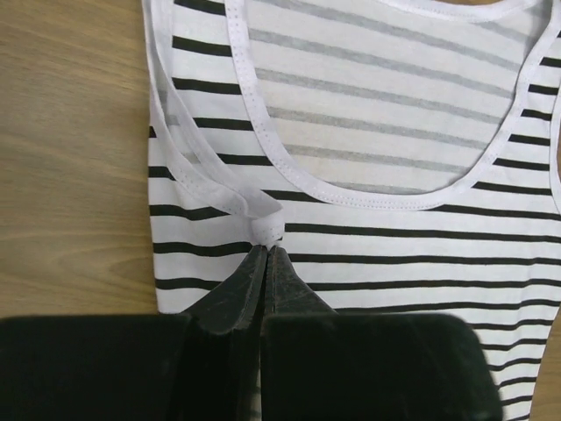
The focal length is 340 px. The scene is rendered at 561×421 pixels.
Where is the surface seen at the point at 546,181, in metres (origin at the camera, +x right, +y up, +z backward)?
(0.196, 0.025, -0.253)

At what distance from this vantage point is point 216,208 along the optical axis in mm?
174

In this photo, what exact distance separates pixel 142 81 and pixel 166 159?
0.130 ft

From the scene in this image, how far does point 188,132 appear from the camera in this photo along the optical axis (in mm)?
162

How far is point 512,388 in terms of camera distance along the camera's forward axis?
292 millimetres

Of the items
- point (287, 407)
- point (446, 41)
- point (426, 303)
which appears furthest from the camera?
point (426, 303)

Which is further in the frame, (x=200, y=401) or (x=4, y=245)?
(x=4, y=245)

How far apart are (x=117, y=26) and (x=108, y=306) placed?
138mm

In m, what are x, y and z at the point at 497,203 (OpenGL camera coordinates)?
(0.152, 0.008, -0.242)

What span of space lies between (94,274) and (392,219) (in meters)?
0.173

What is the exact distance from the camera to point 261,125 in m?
0.177

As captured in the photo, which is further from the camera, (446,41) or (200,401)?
(446,41)

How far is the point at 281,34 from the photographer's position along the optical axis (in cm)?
17.2

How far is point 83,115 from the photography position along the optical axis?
6.27 inches

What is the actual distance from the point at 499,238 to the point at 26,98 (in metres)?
0.297

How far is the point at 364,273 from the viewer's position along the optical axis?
0.217 m

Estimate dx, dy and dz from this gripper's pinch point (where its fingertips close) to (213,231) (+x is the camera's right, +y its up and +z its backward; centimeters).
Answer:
(-3.0, 0.8, -2.8)

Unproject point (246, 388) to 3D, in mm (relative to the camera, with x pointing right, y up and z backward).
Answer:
(-7, -33, -65)

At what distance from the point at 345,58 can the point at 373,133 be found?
0.045 metres

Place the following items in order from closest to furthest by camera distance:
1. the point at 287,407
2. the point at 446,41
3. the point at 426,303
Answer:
the point at 287,407
the point at 446,41
the point at 426,303

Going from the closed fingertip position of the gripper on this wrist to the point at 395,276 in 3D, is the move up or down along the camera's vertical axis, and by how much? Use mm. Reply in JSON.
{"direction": "down", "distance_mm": 24}

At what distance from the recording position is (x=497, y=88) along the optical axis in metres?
0.224

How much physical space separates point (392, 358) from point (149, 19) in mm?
166

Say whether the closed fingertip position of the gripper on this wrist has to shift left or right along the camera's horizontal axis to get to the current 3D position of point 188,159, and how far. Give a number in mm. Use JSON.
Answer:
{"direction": "left", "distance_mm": 40}

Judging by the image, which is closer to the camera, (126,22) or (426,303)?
(126,22)

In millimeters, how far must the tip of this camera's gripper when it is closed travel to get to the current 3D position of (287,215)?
46

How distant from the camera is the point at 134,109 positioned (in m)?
0.165
